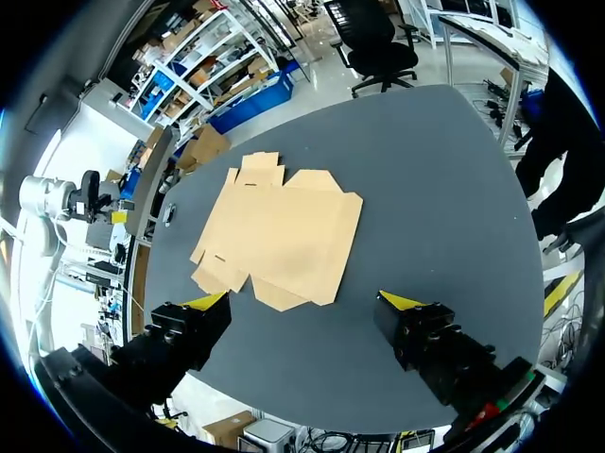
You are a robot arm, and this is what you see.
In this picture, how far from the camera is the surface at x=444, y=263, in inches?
About 9 inches.
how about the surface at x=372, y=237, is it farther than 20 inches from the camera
No.
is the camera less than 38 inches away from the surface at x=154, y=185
No.
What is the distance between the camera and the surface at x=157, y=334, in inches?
2 inches or so.
